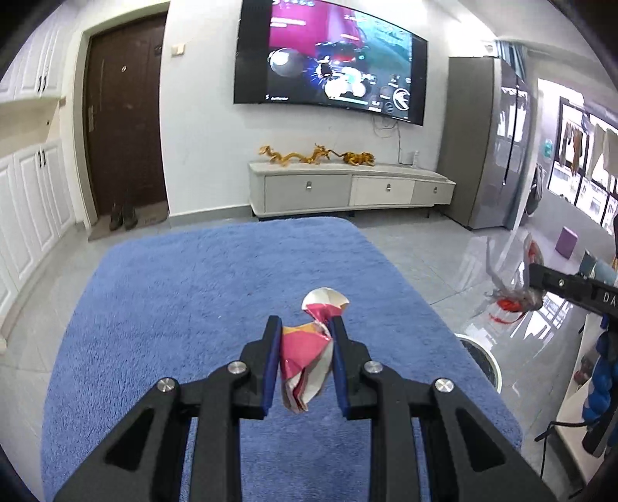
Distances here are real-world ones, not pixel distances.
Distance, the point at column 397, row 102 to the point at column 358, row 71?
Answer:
42.6 cm
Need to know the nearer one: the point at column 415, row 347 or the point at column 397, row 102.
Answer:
the point at column 415, row 347
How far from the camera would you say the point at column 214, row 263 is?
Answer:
39.8 cm
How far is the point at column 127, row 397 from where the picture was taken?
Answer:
17.6 cm
